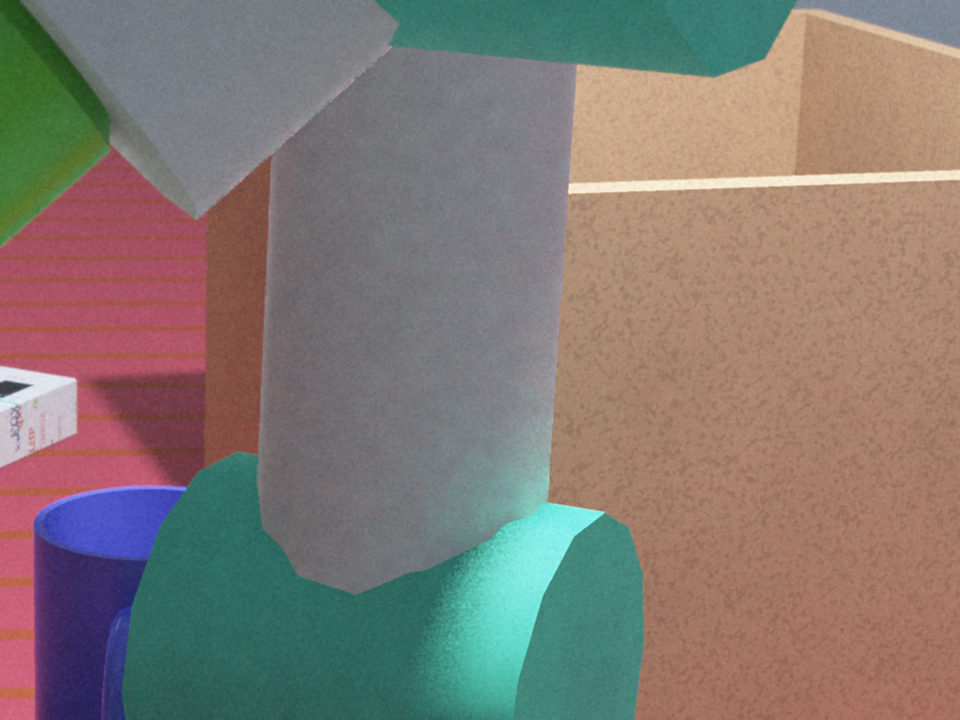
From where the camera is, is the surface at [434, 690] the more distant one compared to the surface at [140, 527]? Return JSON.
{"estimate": false}
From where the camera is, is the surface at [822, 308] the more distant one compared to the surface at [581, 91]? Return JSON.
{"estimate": false}
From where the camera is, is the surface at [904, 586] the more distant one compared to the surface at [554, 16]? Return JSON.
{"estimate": true}
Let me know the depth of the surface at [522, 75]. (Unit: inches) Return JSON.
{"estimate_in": 25.3}
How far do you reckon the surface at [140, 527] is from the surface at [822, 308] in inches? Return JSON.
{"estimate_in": 9.3}
